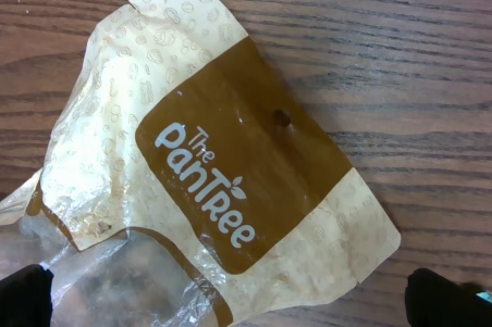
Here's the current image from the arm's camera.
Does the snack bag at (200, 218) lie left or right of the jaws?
left
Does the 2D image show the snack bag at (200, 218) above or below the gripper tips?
above
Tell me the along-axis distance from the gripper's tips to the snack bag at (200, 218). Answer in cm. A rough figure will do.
4
